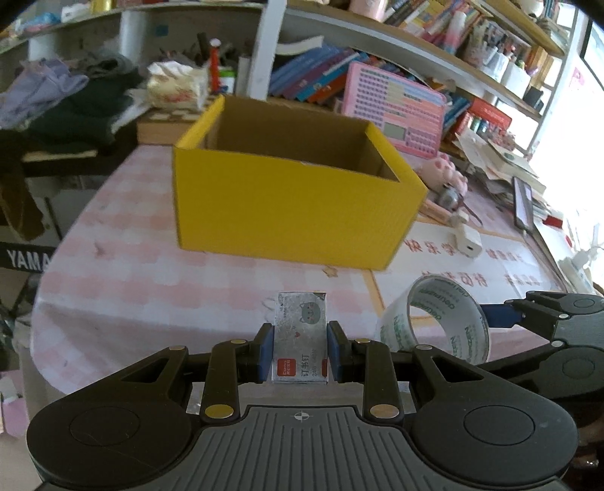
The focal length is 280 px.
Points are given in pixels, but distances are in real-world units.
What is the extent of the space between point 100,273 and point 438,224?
1.669 ft

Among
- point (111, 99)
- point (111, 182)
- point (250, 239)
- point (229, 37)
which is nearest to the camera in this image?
point (250, 239)

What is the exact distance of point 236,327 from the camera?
0.240 metres

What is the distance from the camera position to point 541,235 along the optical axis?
553mm

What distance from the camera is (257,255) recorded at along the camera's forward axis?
11.89 inches

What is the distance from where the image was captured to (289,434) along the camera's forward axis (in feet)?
0.173

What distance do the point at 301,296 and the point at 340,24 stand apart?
2.605 feet

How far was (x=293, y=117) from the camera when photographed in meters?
0.388

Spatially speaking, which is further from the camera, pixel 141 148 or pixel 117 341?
pixel 141 148

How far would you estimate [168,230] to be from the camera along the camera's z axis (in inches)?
11.97

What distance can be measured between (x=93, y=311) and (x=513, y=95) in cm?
112.0

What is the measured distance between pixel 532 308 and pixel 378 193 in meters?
0.169

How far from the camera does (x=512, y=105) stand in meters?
0.731

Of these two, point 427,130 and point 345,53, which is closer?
point 345,53

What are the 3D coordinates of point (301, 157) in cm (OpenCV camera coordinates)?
(-0.3, -16.8, 43.8)

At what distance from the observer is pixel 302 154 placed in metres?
0.434

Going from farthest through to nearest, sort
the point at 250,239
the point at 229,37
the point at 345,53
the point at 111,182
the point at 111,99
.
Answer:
the point at 229,37 → the point at 345,53 → the point at 111,99 → the point at 111,182 → the point at 250,239

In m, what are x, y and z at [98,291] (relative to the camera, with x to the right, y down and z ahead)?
(-0.202, 0.029, 0.224)

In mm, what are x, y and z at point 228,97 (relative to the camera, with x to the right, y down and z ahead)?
(-111, -242, 357)

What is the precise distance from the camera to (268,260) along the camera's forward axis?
30.5cm

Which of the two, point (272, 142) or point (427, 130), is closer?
point (272, 142)

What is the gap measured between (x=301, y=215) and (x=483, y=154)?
2.433ft

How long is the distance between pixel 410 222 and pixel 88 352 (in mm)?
336
